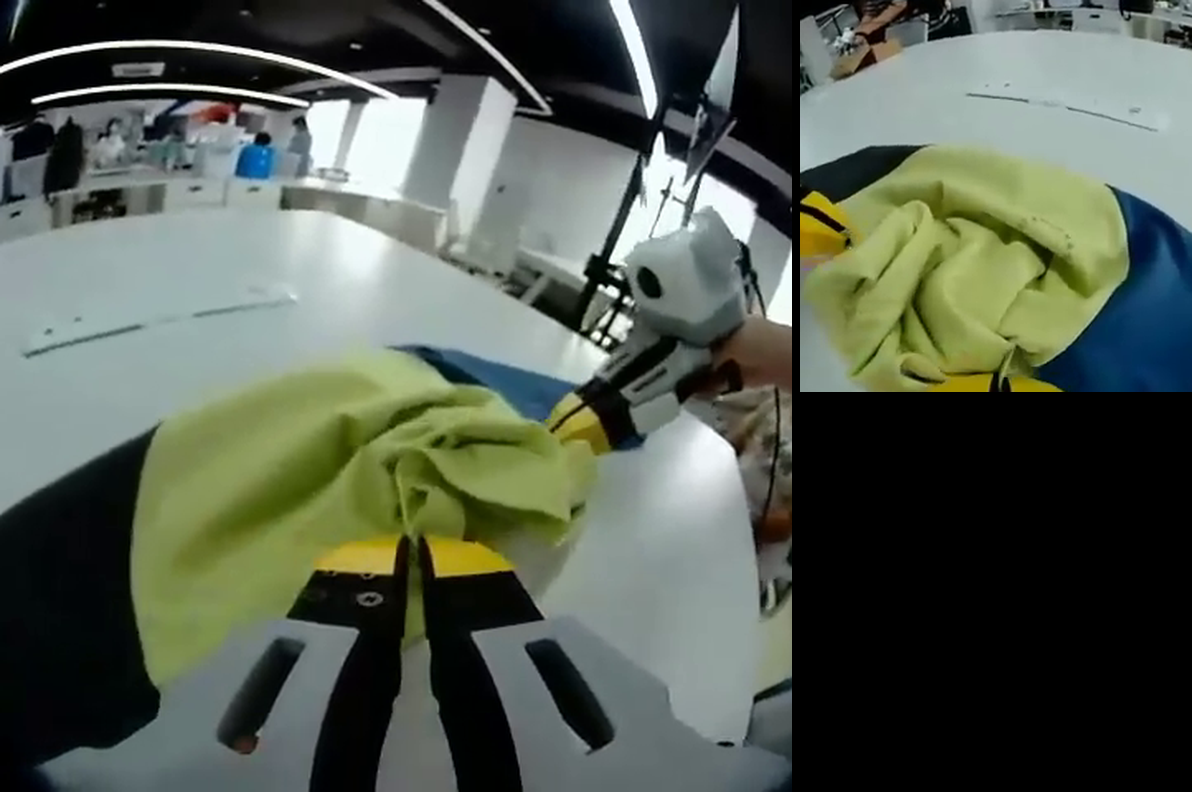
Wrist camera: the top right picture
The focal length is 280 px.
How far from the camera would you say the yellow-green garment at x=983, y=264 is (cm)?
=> 14.8 cm.
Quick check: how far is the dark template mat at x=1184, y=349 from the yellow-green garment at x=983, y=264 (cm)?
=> 12.0 cm.
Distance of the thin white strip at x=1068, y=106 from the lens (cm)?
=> 33.9 cm.
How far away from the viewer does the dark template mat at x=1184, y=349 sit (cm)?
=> 10.6 cm.
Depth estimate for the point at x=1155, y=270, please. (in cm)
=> 14.0 cm.
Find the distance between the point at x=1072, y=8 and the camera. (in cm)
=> 182.2 cm.
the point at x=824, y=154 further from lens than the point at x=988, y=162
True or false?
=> True.
